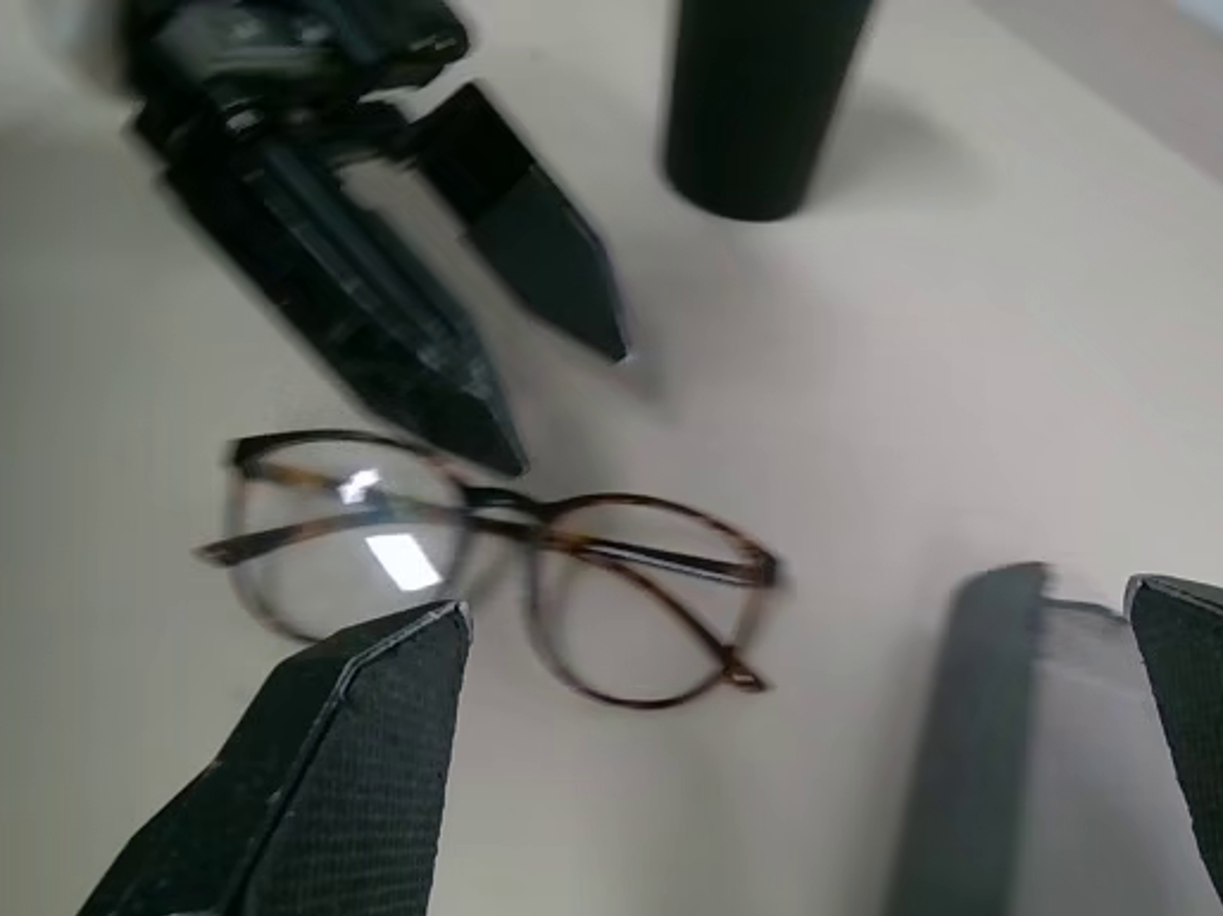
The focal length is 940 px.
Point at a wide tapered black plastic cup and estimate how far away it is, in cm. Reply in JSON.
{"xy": [760, 65], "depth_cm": 29.5}
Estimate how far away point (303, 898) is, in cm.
6.3
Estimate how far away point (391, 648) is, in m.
0.08
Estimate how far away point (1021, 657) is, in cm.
19.5
